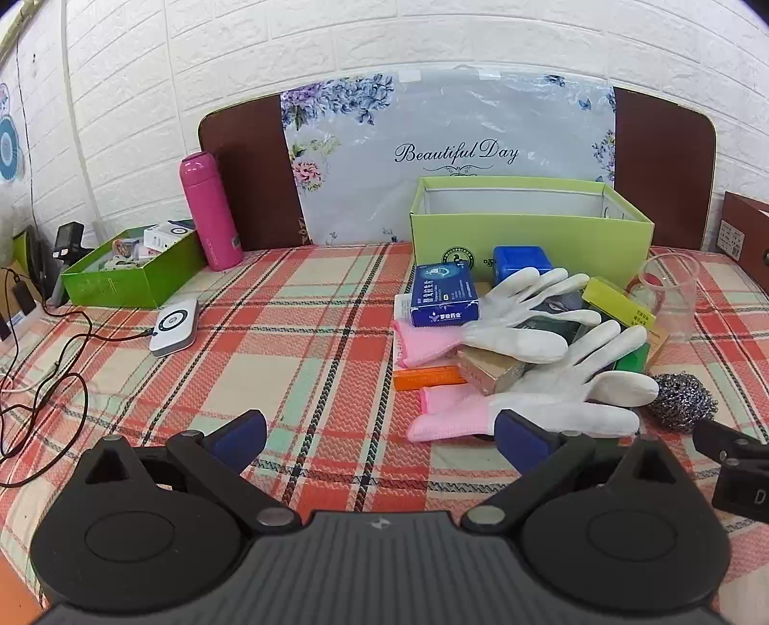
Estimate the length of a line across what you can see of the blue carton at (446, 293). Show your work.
Physical span ≈ 5.7 cm
Endpoints: (411, 295), (476, 292)
Apparent span = √((476 - 411)² + (295 - 292)²) = 65 px
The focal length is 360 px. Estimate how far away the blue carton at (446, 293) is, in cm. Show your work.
Depth = focal length × physical span / apparent span = 360 × 5.7 / 65 = 31.6 cm
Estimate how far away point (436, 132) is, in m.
0.44
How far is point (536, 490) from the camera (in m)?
0.07
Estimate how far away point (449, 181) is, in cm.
47.3
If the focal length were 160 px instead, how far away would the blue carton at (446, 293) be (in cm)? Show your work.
Depth = focal length × physical span / apparent span = 160 × 5.7 / 65 = 14.0 cm
